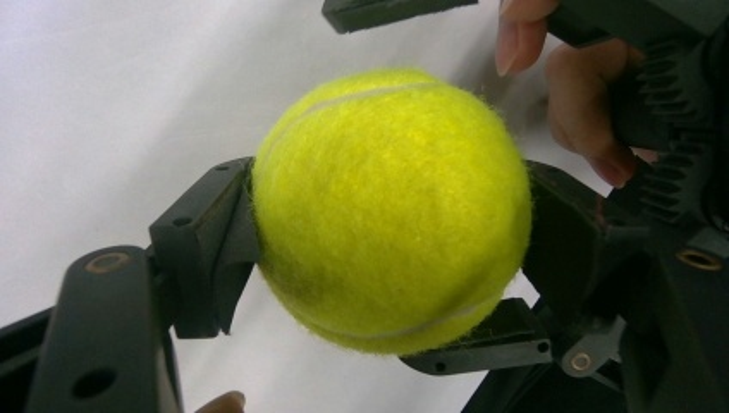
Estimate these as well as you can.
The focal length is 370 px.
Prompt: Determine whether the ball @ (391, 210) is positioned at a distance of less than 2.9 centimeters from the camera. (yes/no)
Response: No.

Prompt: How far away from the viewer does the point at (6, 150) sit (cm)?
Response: 13.0 centimeters.

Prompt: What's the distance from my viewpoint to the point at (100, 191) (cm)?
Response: 14.1 centimeters.

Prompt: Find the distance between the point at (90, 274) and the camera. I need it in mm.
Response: 63 millimeters.

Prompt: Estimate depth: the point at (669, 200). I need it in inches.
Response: 3.7 inches.

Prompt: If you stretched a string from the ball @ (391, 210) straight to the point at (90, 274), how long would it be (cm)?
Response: 5.3 centimeters.

